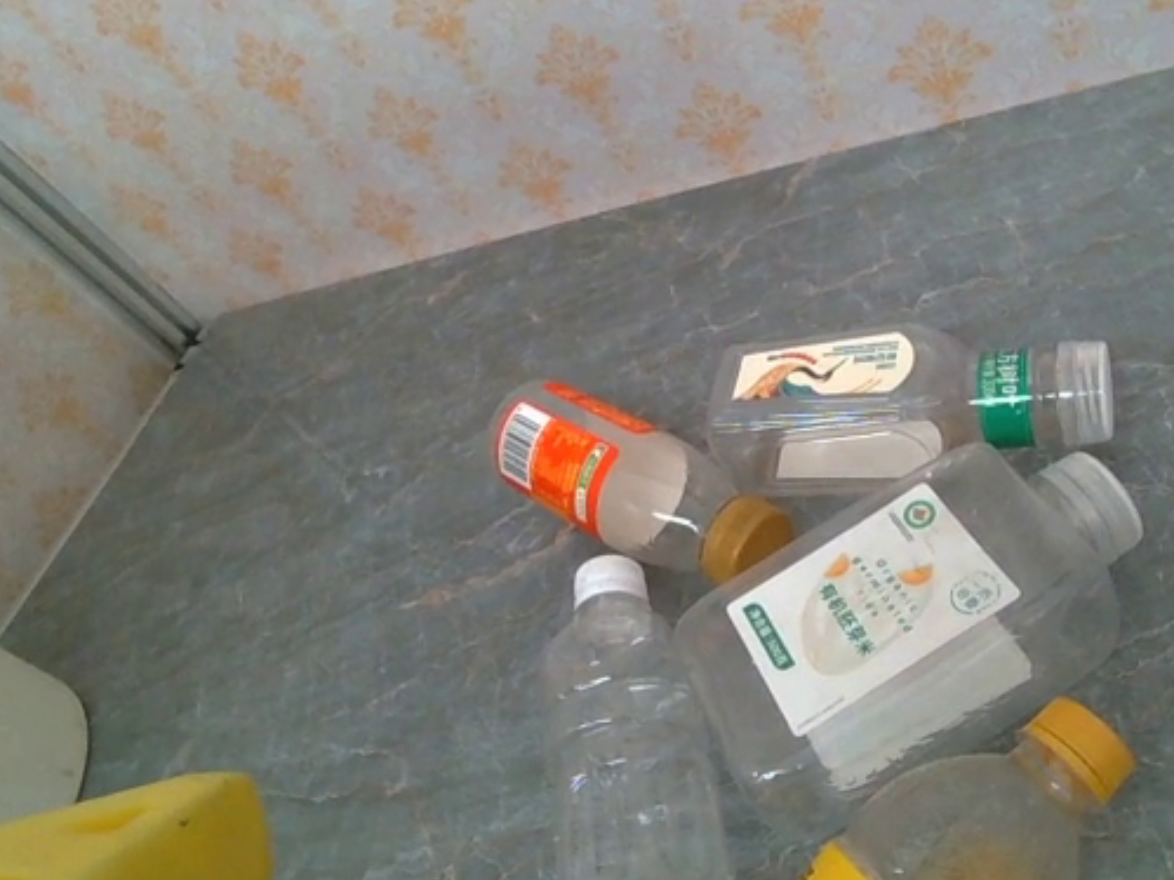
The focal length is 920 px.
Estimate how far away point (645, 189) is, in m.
0.641
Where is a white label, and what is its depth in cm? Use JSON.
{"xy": [897, 584], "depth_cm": 31.7}
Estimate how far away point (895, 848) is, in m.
0.255
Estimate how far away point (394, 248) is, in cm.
72.9
